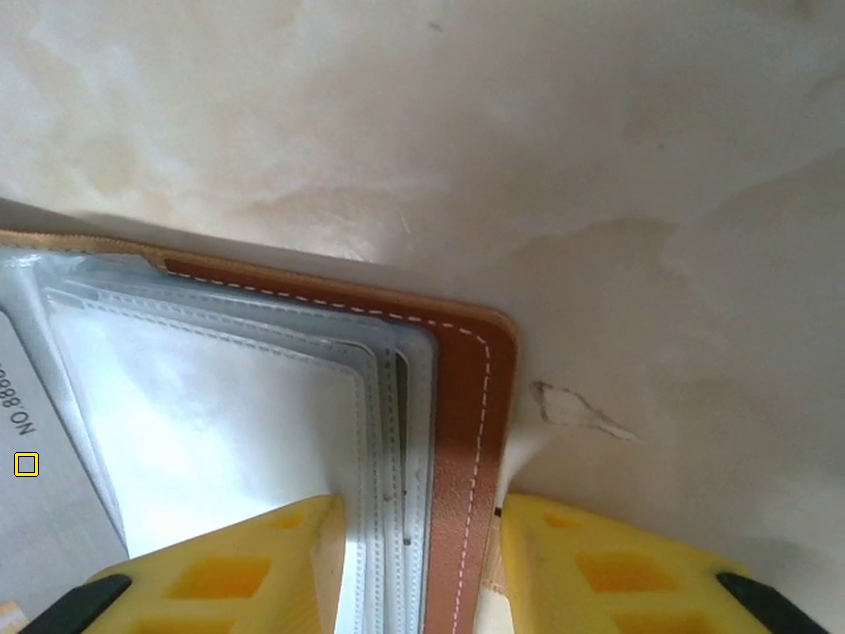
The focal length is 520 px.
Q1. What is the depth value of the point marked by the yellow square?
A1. 108 millimeters

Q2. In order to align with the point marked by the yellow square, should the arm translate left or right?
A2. left

